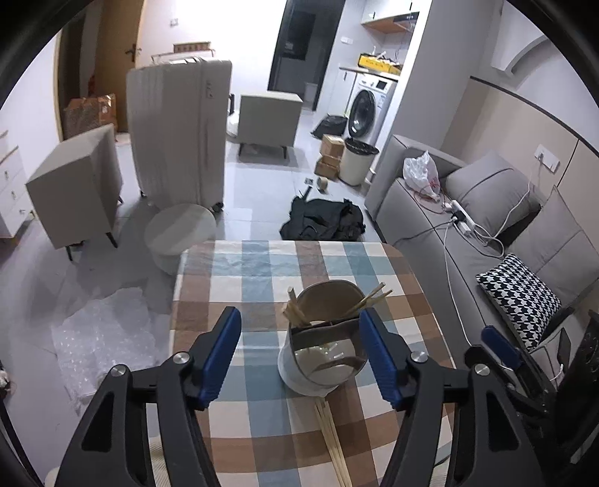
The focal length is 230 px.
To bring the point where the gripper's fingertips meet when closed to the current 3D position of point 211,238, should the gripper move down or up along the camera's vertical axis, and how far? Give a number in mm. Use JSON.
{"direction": "up", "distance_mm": 94}

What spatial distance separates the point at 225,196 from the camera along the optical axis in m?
1.230

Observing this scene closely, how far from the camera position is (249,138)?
4.935 ft

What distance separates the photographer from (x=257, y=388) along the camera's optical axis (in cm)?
32.8

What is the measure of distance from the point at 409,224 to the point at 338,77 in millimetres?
2702

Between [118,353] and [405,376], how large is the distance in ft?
2.730

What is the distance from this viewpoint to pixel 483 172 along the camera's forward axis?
2.753 ft

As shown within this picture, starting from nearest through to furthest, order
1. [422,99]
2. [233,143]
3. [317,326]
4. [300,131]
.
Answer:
[317,326], [422,99], [233,143], [300,131]

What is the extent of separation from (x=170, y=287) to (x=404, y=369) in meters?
0.879

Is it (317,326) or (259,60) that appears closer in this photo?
(317,326)

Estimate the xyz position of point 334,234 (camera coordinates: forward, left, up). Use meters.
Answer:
(1.034, -0.163, 0.096)

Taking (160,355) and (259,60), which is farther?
(259,60)

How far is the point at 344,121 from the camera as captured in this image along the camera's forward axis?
1949 millimetres

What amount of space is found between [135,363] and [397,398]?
2.612 ft

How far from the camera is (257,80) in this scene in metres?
2.018

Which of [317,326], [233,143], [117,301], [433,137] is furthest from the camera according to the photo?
[233,143]

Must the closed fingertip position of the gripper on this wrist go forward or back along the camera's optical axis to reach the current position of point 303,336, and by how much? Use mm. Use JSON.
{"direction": "forward", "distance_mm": 137}

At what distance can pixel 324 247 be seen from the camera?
58.2cm

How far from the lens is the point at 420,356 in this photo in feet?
0.235

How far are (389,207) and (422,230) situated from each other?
28.6cm

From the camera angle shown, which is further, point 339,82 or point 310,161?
point 339,82

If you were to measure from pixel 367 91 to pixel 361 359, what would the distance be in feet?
6.621

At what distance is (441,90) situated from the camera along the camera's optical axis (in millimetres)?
1114

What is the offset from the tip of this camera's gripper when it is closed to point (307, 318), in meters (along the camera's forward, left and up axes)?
(0.146, -0.011, -0.042)

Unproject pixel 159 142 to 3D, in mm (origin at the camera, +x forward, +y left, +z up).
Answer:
(656, 509, 413)

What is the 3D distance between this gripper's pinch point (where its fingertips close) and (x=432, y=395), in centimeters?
8.9

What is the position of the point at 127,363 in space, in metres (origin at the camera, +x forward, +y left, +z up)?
(0.526, 0.550, -0.346)
